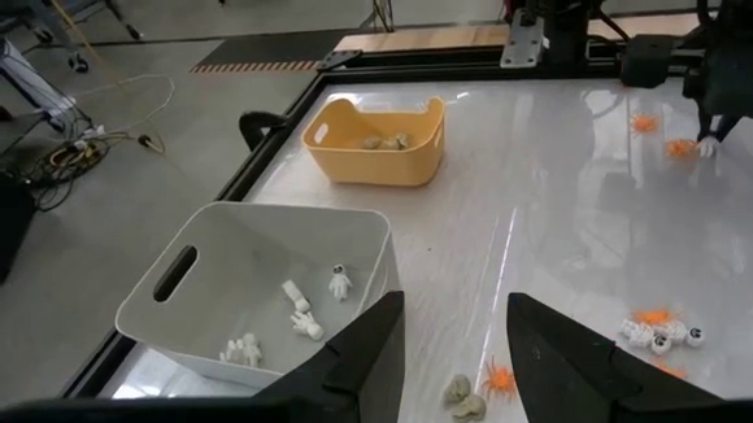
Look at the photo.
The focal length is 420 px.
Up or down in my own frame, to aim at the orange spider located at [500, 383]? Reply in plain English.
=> In my own camera frame, to point at the orange spider located at [500, 383] I have to go down.
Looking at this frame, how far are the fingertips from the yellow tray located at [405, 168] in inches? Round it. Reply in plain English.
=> The distance from the fingertips to the yellow tray is 14 inches.
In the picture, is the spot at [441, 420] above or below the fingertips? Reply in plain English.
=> The spot at [441, 420] appears below the fingertips in the picture.
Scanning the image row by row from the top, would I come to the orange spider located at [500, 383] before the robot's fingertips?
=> No.
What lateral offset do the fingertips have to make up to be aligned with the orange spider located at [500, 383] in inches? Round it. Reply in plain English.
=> To be in line with the orange spider located at [500, 383], the fingertips should slide 2 inches right.
